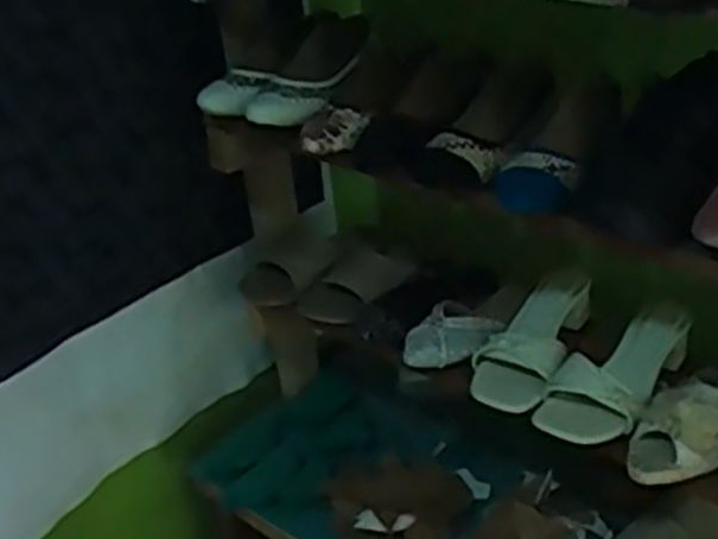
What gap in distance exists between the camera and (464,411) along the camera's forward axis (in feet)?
4.27

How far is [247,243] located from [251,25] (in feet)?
1.10

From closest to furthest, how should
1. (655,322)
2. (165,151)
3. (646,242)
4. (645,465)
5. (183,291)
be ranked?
(646,242) < (645,465) < (655,322) < (165,151) < (183,291)

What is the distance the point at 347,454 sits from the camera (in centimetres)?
131.0

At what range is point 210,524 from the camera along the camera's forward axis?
1358 mm

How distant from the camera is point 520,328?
1.06 meters

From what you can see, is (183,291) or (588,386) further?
(183,291)

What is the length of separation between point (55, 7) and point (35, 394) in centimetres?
46.1

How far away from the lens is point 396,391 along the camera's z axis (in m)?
1.40

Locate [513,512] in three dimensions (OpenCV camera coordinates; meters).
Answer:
(0.180, 0.283, 1.104)

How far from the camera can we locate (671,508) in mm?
1094

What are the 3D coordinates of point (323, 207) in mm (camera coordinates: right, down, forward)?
(-54, -94, 1417)

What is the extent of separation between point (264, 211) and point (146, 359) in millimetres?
256

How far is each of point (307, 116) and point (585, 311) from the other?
1.303 feet

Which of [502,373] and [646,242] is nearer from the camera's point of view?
[646,242]

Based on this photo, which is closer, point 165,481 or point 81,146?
point 81,146

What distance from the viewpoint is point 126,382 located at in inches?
49.73

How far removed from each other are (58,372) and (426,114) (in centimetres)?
55.6

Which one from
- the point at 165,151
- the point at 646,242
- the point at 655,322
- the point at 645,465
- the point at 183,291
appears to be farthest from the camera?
the point at 183,291

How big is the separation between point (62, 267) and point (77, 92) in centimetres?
22.1

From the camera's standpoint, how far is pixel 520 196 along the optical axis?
2.793 feet

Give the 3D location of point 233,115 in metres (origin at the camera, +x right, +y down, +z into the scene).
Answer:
(-0.140, -0.172, 1.044)

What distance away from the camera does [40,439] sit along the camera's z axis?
1171 millimetres
